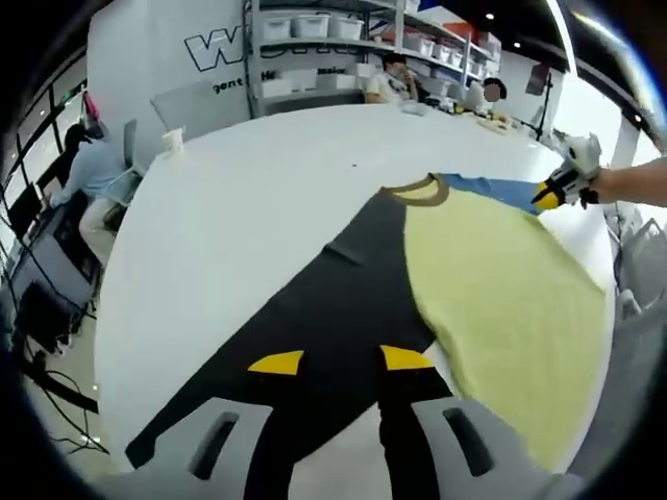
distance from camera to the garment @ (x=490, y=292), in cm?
20.1 cm.
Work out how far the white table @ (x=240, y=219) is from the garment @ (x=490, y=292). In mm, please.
328 mm.
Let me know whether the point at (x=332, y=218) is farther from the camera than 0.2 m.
Yes.
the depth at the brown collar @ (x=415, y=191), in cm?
32.8 cm.
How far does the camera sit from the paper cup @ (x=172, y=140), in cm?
46.9 cm.
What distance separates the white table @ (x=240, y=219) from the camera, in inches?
11.2 in.
